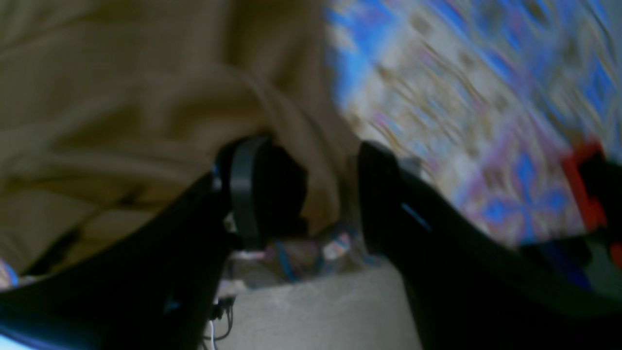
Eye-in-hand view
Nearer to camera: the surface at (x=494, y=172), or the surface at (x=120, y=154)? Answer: the surface at (x=120, y=154)
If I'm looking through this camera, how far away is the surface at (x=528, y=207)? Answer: around 17.3 cm
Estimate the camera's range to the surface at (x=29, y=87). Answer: around 12.5 cm
